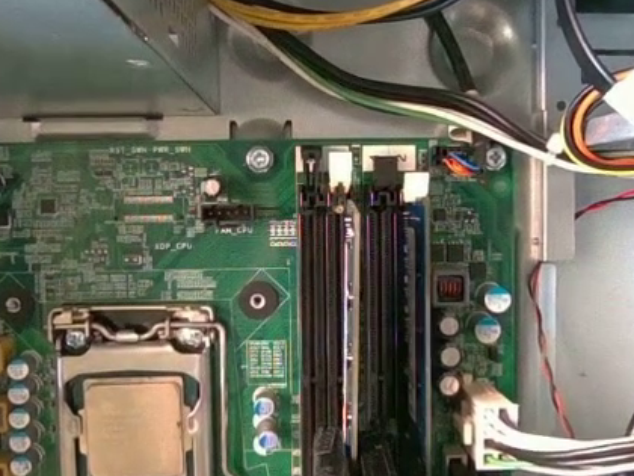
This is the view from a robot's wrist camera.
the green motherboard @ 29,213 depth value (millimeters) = 183
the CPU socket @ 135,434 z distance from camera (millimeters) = 182
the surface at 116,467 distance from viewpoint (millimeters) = 183
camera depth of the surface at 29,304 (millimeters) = 184
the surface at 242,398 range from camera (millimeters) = 189
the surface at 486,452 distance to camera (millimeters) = 169
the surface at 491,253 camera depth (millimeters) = 188
